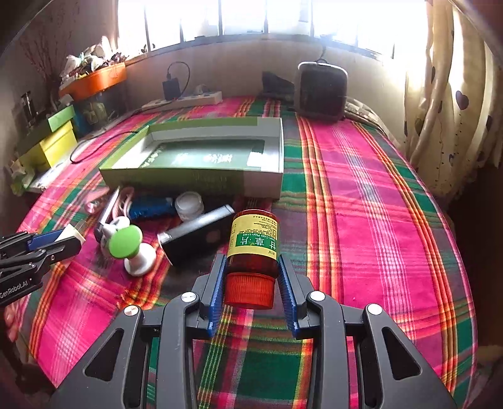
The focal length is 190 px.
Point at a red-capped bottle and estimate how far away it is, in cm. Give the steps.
Position in the image: (254, 252)
Endpoints: (227, 257), (277, 260)
Size in pixels = √((277 − 227)² + (260 − 257)²) = 50 px
Real size ≈ 2.8 cm
Distance = focal length × real size ÷ size in pixels = 190 × 2.8 ÷ 50 = 10.6 cm
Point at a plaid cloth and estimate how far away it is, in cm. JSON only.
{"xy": [362, 226], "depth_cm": 17.4}
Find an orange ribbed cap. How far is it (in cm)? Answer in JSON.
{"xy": [247, 290], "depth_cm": 9.2}
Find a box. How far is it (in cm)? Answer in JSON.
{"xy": [215, 155], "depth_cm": 26.3}
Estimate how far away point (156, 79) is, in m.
0.511
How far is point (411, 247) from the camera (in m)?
0.150
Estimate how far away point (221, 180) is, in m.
0.192
